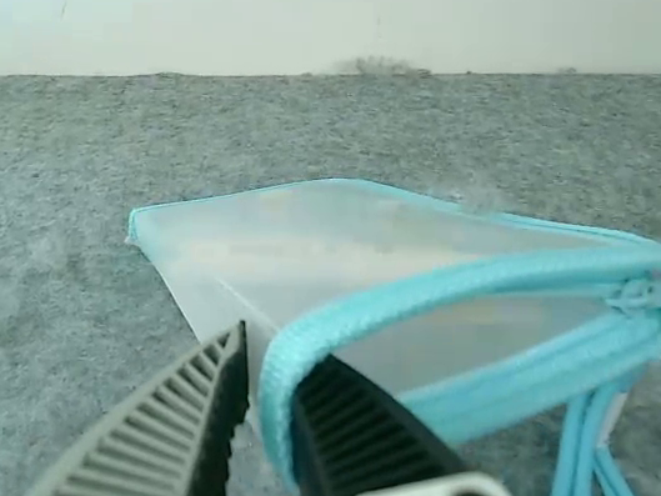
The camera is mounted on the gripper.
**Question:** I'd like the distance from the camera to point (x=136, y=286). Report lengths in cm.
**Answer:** I'd estimate 27.6 centimetres.

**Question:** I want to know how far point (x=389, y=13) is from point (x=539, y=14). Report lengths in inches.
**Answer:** It's about 4.4 inches.

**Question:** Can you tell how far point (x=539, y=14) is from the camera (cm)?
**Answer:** Around 43.0 centimetres.

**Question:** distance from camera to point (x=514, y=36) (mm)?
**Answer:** Depth: 440 millimetres.

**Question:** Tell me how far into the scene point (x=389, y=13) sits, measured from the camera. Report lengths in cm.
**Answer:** Estimated at 42.3 centimetres.

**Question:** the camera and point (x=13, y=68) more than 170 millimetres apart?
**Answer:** Yes.

